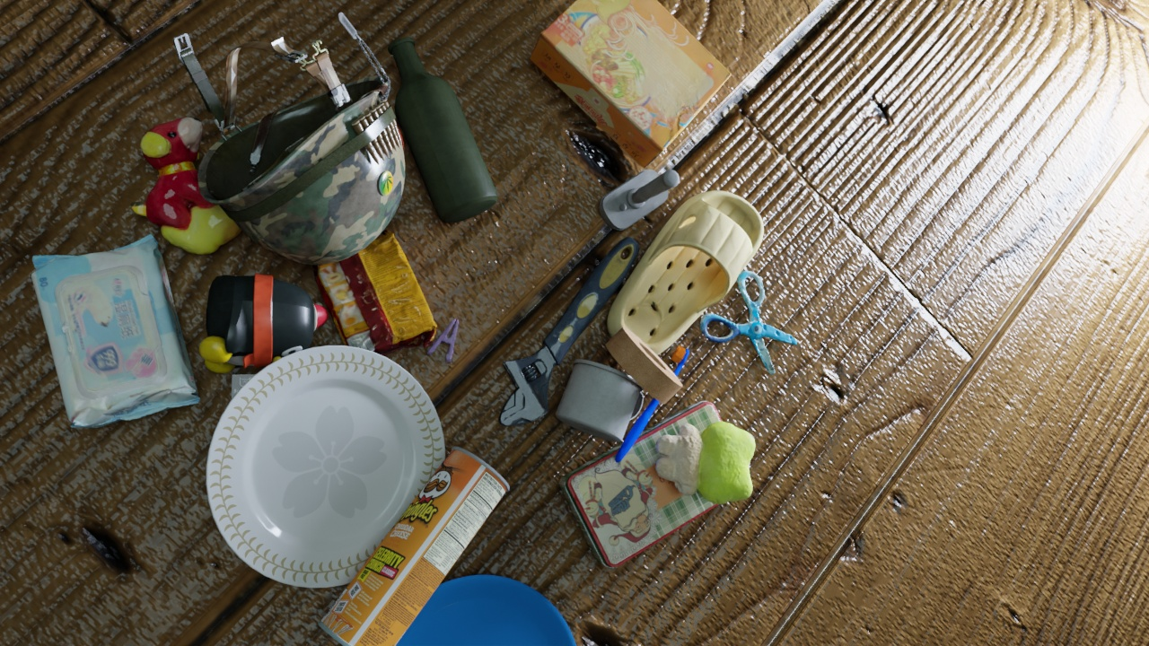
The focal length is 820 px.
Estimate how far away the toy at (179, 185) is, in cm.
84.6
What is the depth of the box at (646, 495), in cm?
94.3
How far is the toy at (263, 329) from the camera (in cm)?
82.9
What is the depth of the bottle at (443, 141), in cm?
92.2
